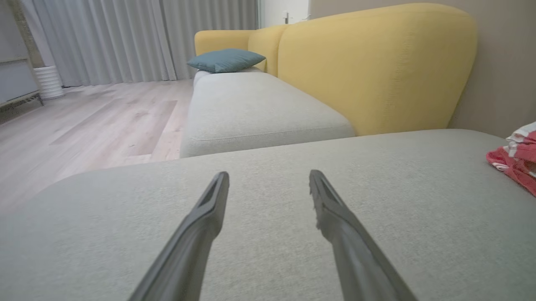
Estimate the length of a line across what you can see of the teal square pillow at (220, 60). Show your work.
True size ≈ 65.0 cm
Edges: (187, 62), (265, 58)
Size in pixels = √((265 - 187)² + (62 - 58)²) = 78 px
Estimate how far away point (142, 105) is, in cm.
203.6
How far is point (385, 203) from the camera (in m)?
0.267
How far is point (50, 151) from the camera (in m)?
1.203
